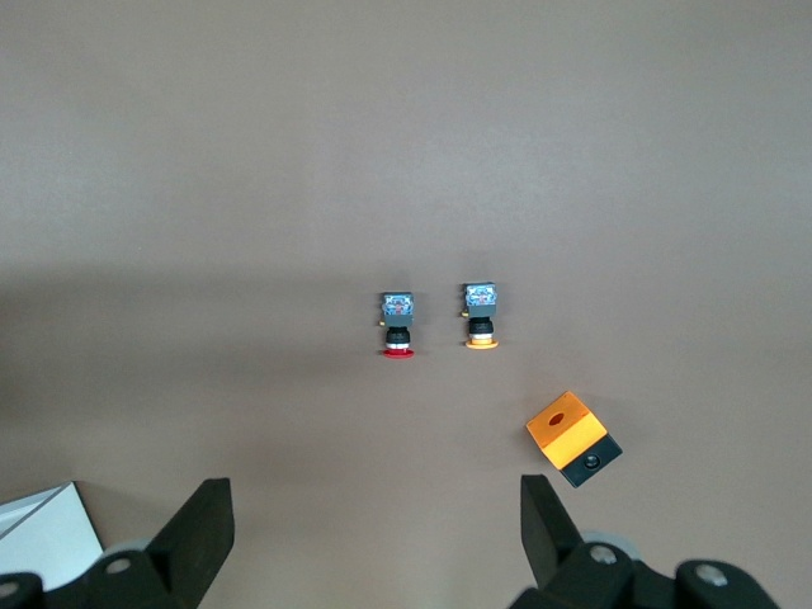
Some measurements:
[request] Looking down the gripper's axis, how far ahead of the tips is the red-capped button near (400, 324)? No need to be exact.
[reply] Approx. 41 cm
